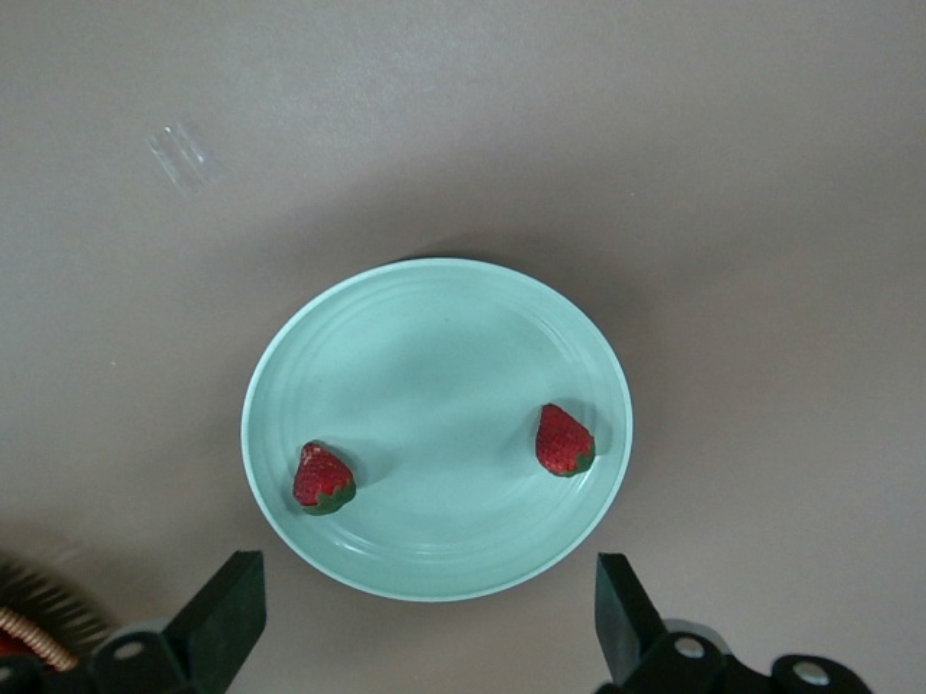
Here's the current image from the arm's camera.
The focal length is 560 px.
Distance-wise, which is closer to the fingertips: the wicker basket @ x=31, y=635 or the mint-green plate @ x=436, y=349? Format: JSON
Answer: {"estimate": "mint-green plate"}
